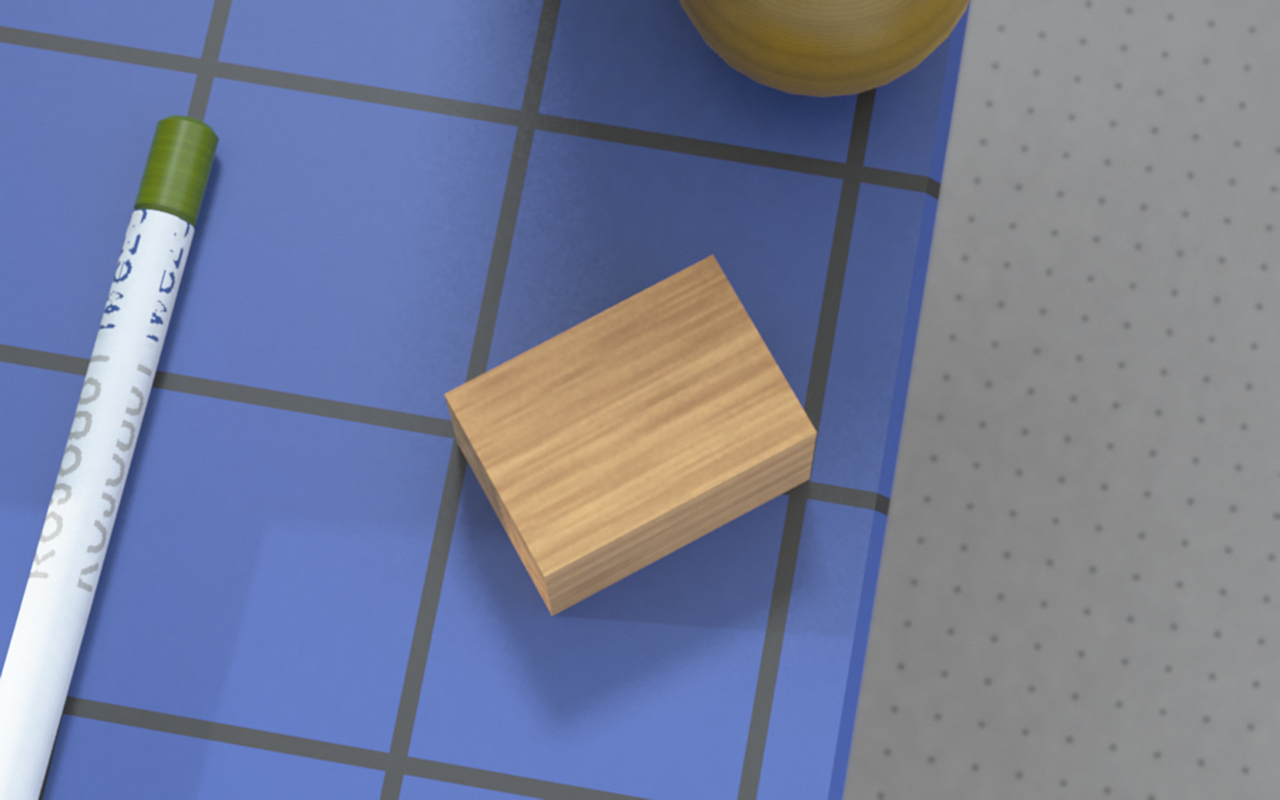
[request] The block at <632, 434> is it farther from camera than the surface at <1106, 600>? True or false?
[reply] False.
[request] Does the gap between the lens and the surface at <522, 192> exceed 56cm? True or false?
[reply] False.
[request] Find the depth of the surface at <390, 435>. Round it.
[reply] Around 40cm.
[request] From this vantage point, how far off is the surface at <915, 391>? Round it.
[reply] Around 135cm.
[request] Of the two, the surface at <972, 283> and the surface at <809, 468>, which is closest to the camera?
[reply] The surface at <809, 468>.
